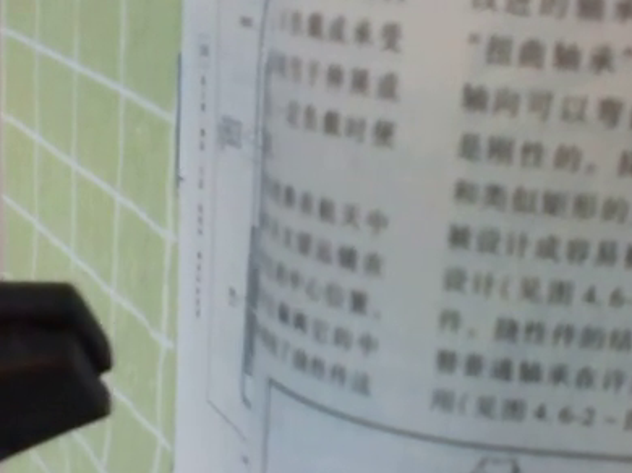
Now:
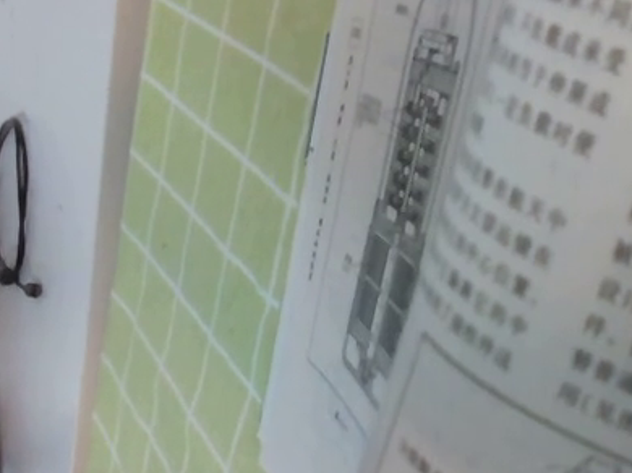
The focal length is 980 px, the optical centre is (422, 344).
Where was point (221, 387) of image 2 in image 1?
[128, 439]
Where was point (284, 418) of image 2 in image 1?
[195, 467]
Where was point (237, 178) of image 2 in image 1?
[112, 216]
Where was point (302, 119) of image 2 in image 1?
[167, 146]
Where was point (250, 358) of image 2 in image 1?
[153, 406]
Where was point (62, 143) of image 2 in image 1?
out of view
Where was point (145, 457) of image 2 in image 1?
out of view
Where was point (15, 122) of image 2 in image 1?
out of view
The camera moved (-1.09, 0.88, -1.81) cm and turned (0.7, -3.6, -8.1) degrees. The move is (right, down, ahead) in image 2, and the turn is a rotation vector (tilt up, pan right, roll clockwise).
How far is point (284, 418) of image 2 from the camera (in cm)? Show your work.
Same point in image 1: (195, 467)
Lens distortion: small
Without the rotation = (195, 467) rotated by (-0.7, 3.6, 8.1) degrees = (243, 449)
Shift in x = 243 - 284 = -41 px
Pixels from centre = 243 - 422 = -179 px
Depth = (focal length · move right - pixels from centre · move ahead) / shift = (980 · (-1.09) - (-179) · (-1.81)) / (-41) = (-1068.2 - 323.99) / (-41) = -1392.19 / (-41) = 34.0 cm
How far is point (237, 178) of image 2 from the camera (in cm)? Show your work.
Same point in image 1: (112, 216)
Lens distortion: small
Without the rotation = (112, 216) rotated by (-0.7, 3.6, 8.1) degrees = (199, 193)
Shift in x = 199 - 237 = -38 px
Pixels from centre = 199 - 422 = -223 px
Depth = (focal length · move right - pixels from centre · move ahead) / shift = (980 · (-1.09) - (-223) · (-1.81)) / (-38) = (-1068.2 - 403.63) / (-38) = -1471.83 / (-38) = 38.7 cm
